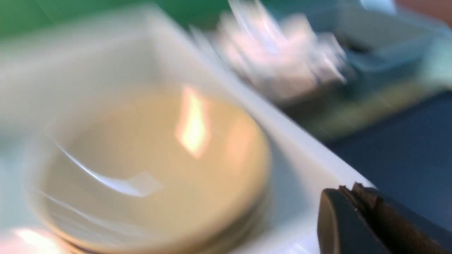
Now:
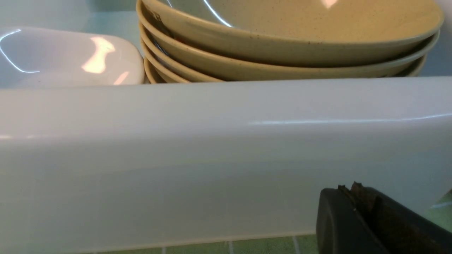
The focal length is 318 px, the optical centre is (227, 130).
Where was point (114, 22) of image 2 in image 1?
[20, 160]
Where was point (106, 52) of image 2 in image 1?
[26, 237]
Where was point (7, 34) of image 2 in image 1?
out of view
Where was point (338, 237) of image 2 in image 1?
on the gripper
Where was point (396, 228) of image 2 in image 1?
on the gripper
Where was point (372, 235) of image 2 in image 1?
on the gripper
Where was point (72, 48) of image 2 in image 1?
out of view
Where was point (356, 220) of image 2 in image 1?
on the gripper
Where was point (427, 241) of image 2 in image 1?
on the gripper
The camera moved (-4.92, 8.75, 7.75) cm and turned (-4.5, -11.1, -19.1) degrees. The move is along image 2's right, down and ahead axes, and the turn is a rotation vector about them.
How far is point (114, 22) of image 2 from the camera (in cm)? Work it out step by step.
Match in image 1: (20, 160)
Lens distortion: small
Without the rotation = (20, 160) rotated by (4.5, 11.1, 19.1) degrees = (103, 80)
Disparity in y = 80 - 22 = 58 px
Pixels from centre = 80 - 130 = -50 px
Depth = (focal length · move down - pixels from centre · move ahead) / disparity = (318 · 8.75 - (-50) · 7.75) / 58 = (2782.5 - (-387.5)) / 58 = 3170 / 58 = 54.7 cm
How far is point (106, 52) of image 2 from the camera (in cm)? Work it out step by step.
Match in image 1: (26, 237)
Lens distortion: small
Without the rotation = (26, 237) rotated by (4.5, 11.1, 19.1) degrees = (88, 148)
Disparity in y = 148 - 52 = 96 px
Pixels from centre = 148 - 130 = 18 px
Depth = (focal length · move down - pixels from centre · move ahead) / disparity = (318 · 8.75 - 18 · 7.75) / 96 = (2782.5 - 139.5) / 96 = 2643 / 96 = 27.5 cm
